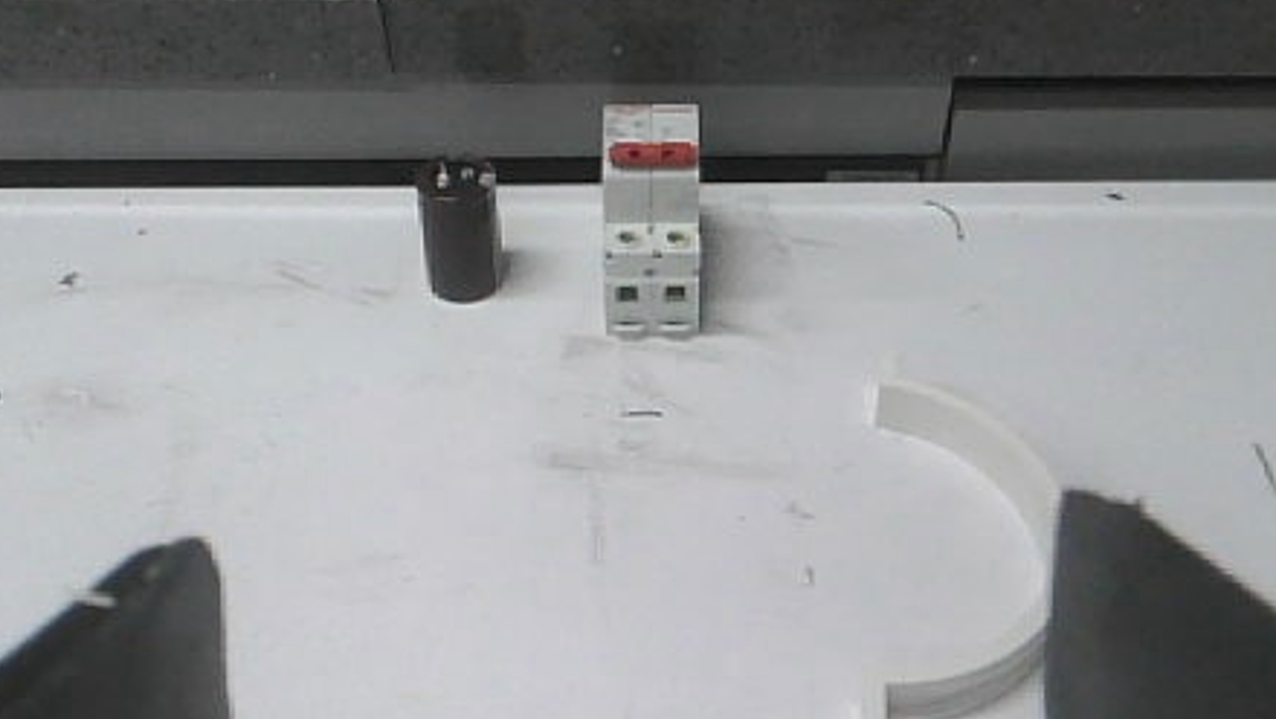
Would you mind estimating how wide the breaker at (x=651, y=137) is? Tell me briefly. Close to 3.4 cm.
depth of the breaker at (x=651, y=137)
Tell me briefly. Roughly 51.0 cm from the viewpoint.
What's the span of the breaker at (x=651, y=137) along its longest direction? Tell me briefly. About 8.5 cm.
